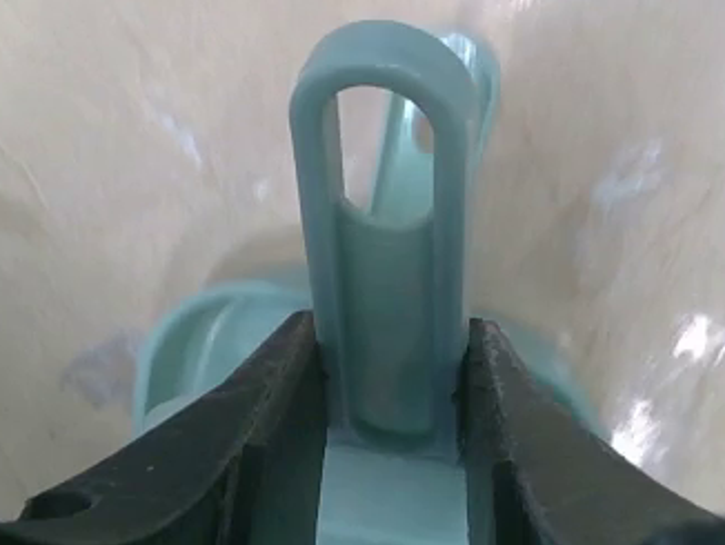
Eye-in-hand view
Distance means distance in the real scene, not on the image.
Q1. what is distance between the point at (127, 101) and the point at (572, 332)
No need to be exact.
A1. Around 6 in, point to point.

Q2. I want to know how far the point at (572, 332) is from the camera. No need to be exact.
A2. I'd estimate 10 in.

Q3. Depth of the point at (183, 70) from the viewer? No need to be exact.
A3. Maybe 10 in.

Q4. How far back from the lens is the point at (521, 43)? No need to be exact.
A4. Close to 9 in.

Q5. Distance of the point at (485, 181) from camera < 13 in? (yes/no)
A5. Yes.

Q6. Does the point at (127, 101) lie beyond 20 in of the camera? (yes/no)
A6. No.

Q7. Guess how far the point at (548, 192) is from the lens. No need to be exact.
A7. Roughly 10 in from the viewpoint.

